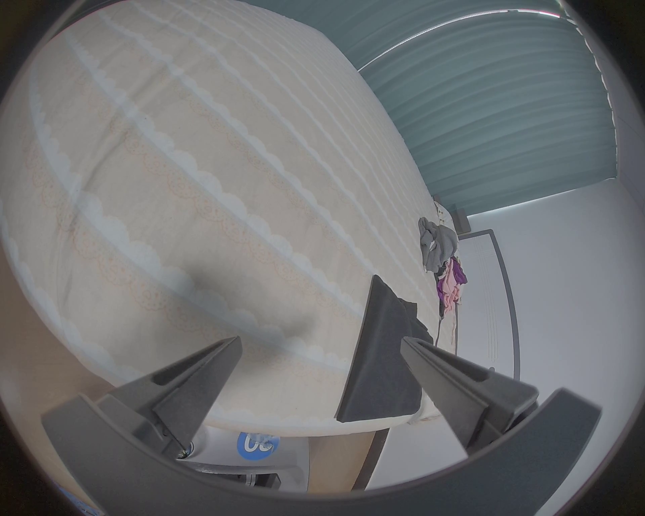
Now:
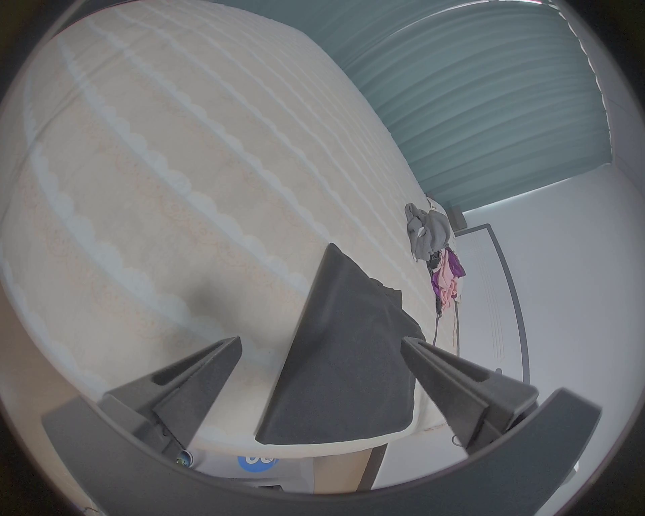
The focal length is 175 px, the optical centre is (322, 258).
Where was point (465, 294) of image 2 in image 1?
[465, 296]
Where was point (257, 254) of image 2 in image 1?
[337, 295]
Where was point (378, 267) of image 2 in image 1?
[401, 285]
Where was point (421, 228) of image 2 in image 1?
[432, 242]
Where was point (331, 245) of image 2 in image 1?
[375, 277]
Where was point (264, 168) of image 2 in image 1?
[333, 219]
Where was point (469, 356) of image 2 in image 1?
[466, 355]
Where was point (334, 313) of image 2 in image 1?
[381, 330]
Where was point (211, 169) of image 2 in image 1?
[301, 228]
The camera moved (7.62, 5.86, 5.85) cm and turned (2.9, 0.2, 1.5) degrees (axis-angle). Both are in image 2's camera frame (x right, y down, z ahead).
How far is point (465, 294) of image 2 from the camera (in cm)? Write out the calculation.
In image 1: (465, 296)
Lens distortion: too large to triangulate
Depth ≈ 99.9 cm
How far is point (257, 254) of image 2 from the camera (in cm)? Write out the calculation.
In image 1: (337, 295)
Lens distortion: small
Corrected for the turn = (337, 295) rotated by (-2.9, -0.2, -1.5) degrees = (338, 304)
Disparity in x = 338 - 257 = 81 px
Pixels from centre = 338 - 322 = 16 px
Depth = (focal length × move right - pixels from centre × move ahead) / disparity = (175 × 7.62 - 16 × 5.85) / 81 = (1333.5 - 93.6) / 81 = 1239.9 / 81 = 15.3 cm
